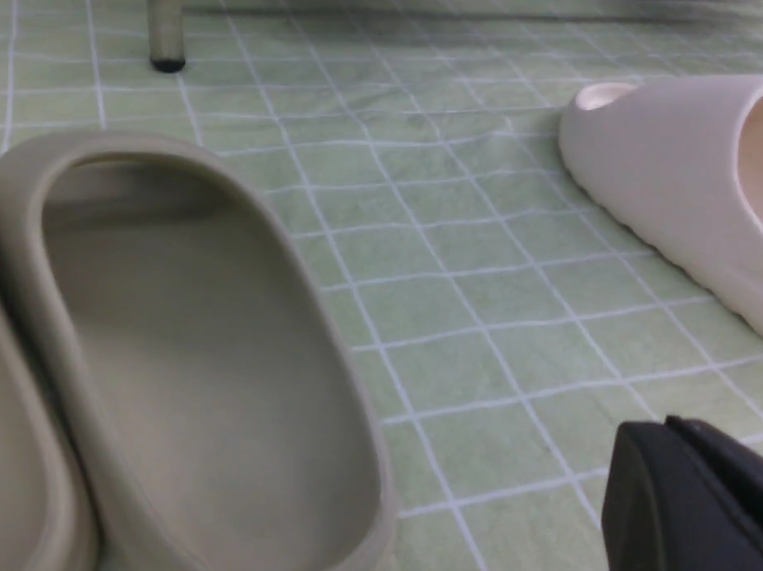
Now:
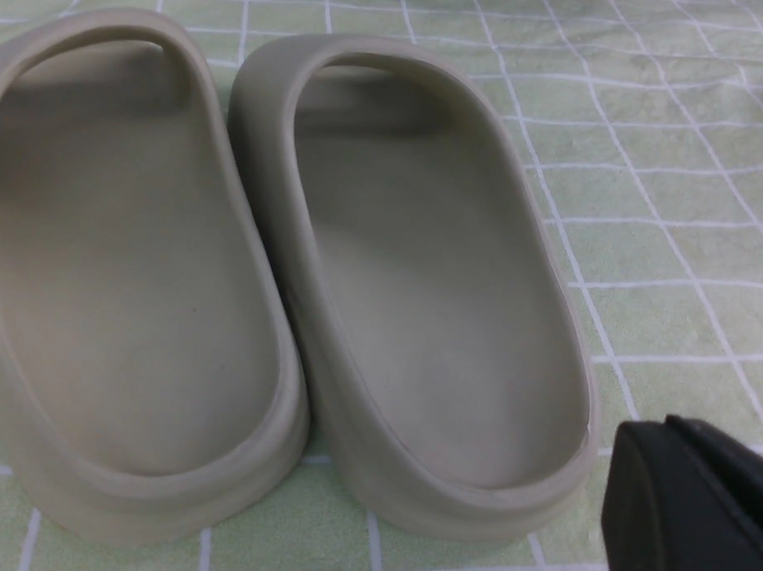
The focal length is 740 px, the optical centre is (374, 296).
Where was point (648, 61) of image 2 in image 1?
[424, 119]
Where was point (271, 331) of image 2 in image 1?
[37, 456]
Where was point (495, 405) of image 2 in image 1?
[293, 490]
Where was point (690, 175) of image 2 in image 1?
[470, 225]
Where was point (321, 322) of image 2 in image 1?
[93, 437]
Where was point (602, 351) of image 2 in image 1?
[402, 410]
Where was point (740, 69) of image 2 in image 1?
[506, 119]
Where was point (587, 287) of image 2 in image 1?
[385, 347]
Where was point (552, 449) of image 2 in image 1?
[350, 527]
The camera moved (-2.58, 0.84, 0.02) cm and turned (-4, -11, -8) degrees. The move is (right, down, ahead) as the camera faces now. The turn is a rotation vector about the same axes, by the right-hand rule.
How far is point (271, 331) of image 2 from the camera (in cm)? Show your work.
Match in image 1: (37, 456)
Lens distortion: small
Corrected for the turn = (37, 456) rotated by (4, 11, 8) degrees = (185, 359)
Disparity in x = 185 - 271 = -86 px
Pixels from centre = 185 - 374 = -189 px
Depth = (focal length * move right - pixels from centre * move ahead) / disparity = (740 * (-2.58) - (-189) * 0.02) / (-86) = (-1909.2 - (-3.78)) / (-86) = -1905.42 / (-86) = 22.2 cm
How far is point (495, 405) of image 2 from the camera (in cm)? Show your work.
Match in image 1: (293, 490)
Lens distortion: small
Corrected for the turn = (293, 490) rotated by (4, 11, 8) degrees = (413, 432)
Disparity in x = 413 - 495 = -82 px
Pixels from centre = 413 - 374 = 39 px
Depth = (focal length * move right - pixels from centre * move ahead) / disparity = (740 * (-2.58) - 39 * 0.02) / (-82) = (-1909.2 - 0.78) / (-82) = -1909.98 / (-82) = 23.3 cm
